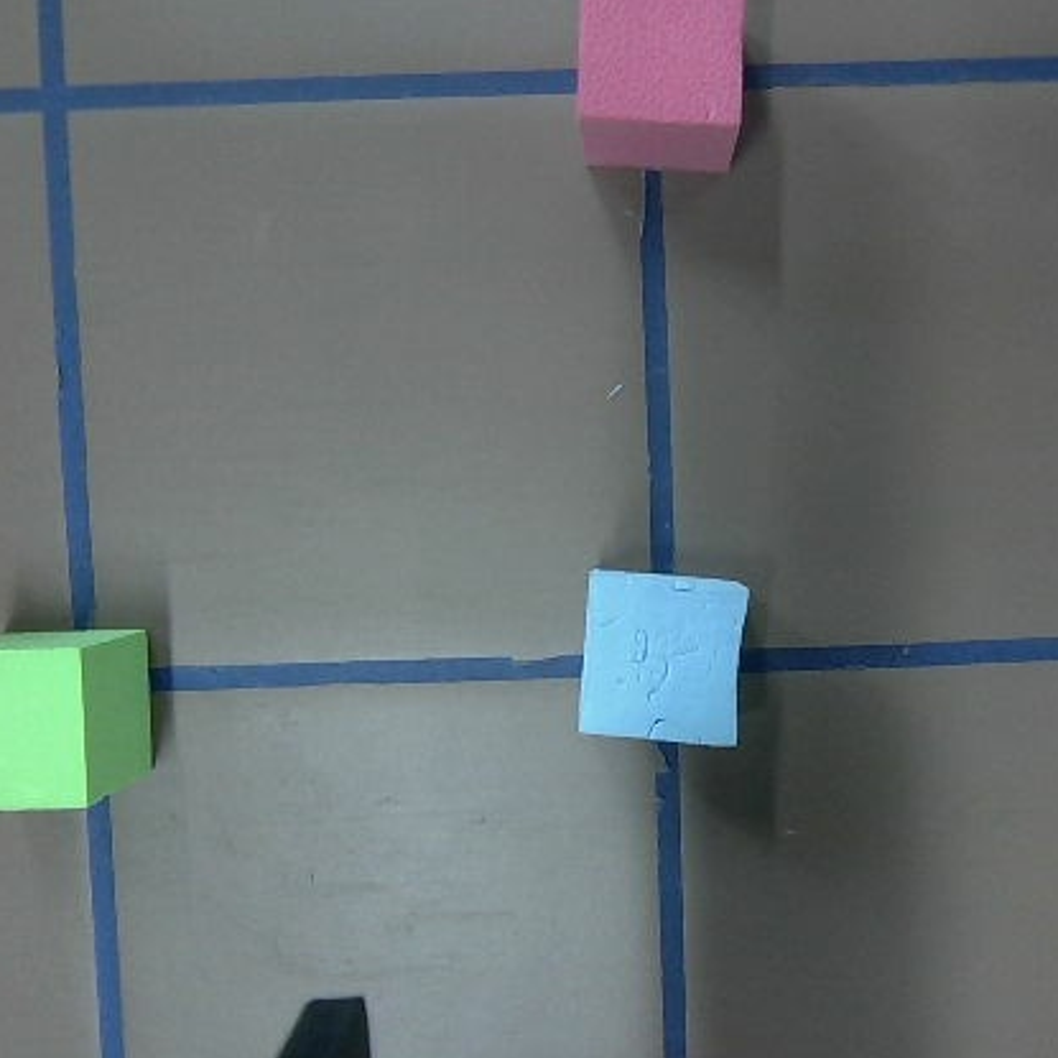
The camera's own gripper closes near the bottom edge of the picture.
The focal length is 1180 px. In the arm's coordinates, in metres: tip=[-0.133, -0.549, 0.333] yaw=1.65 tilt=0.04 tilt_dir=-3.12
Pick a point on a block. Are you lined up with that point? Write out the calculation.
Block: at (39, 715)
Going straight down, the gripper lands at: (663, 694)
Offset right in the picture ~ -0.239 m
Offset up in the picture ~ -0.005 m
Picture right, in the arm's axes = (cos(yaw), sin(yaw)) = (cos(1.65), sin(1.65)) = (-0.079, 0.997)
Picture up, in the arm's axes = (-sin(yaw), cos(yaw)) = (-0.997, -0.079)
Move = offset right * picture right + offset up * picture up = -0.239 * (-0.079, 0.997) + (-0.005) * (-0.997, -0.079) = (0.024, -0.238) m
Target = tip + move = (-0.133, -0.549) + (0.024, -0.238) = (-0.109, -0.787) m
Length of the move = sqrt(0.024**2 + (-0.238)**2) = 0.239 m
Lined up (within 0.02 m)? 0.239 >= 0.02, so no
